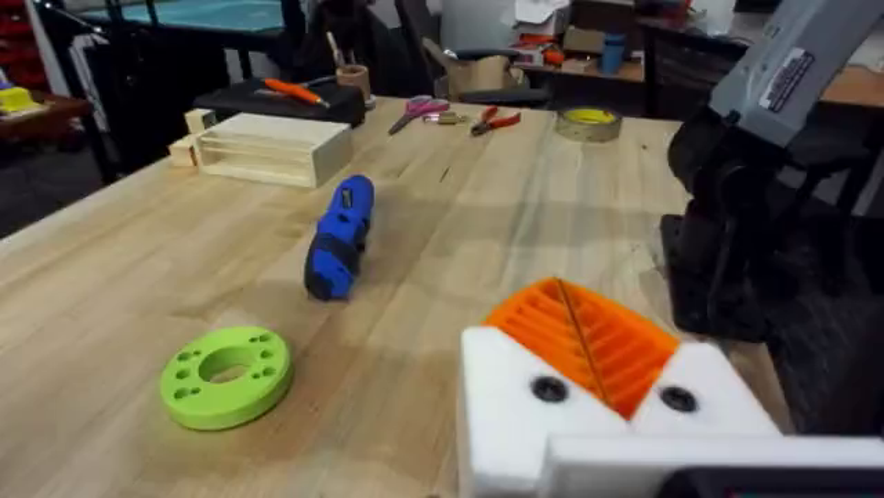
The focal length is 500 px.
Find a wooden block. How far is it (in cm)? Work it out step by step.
Position in the image: (286, 151)
Opposite edges: (196, 141), (350, 158)
Size in the image = sqrt((350 - 196)^2 + (158 - 141)^2) = 155 px
Physical size: about 21.0 cm
Distance from the camera = focal length * physical size / size in the image = 500 * 21.0 / 155 = 67.7 cm
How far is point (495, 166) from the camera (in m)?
0.716
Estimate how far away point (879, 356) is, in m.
0.231
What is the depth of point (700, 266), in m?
0.468
